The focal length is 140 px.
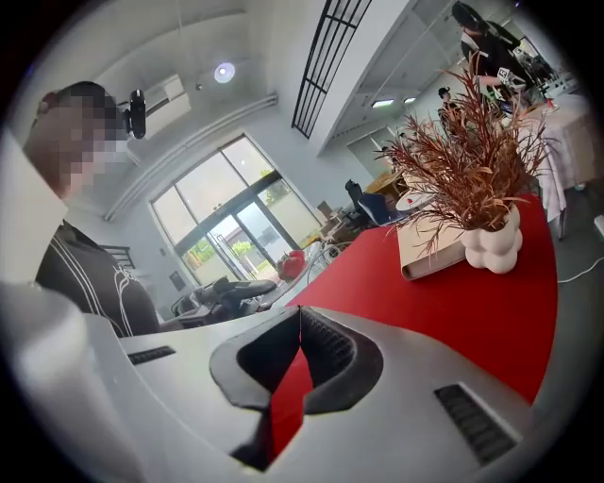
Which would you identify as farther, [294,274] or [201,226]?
[201,226]

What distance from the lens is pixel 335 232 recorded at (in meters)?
2.809

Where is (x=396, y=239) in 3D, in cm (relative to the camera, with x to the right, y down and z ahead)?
(31.3, 0.0, 42.3)

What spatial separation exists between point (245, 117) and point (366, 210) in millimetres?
4381

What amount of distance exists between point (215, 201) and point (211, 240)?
1.001m

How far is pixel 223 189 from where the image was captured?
334.9 cm

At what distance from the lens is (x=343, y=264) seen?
0.567 meters

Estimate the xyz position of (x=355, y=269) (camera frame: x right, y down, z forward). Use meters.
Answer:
(0.183, 0.105, 0.470)

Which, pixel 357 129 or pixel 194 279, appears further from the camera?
pixel 357 129

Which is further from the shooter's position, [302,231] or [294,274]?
[302,231]

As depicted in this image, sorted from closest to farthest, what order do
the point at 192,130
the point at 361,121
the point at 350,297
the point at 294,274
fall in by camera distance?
the point at 294,274 < the point at 350,297 < the point at 192,130 < the point at 361,121

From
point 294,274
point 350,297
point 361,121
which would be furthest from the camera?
point 361,121

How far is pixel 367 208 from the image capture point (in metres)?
1.481

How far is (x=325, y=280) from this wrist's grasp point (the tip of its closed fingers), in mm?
479

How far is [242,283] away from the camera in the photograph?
0.255 m

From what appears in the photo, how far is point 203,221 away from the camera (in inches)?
122.75

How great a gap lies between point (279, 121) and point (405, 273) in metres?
4.933

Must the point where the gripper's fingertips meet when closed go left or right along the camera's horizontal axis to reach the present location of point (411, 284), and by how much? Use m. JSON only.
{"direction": "right", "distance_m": 0.229}

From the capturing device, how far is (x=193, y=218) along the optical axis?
308.3 centimetres

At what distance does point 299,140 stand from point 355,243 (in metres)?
4.102

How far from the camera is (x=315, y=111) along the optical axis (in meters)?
2.715

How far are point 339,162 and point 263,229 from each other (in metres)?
2.847

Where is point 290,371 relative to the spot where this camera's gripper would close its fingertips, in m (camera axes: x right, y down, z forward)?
(-0.020, 0.241, 0.142)

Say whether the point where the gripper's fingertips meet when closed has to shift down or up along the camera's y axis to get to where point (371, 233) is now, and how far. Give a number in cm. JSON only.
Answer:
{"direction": "up", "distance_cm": 7.9}

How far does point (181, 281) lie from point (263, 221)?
2.475 m

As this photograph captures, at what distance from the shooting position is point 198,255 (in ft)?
10.079

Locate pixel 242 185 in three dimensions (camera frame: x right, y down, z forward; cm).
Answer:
(-158.9, -141.5, 346.3)
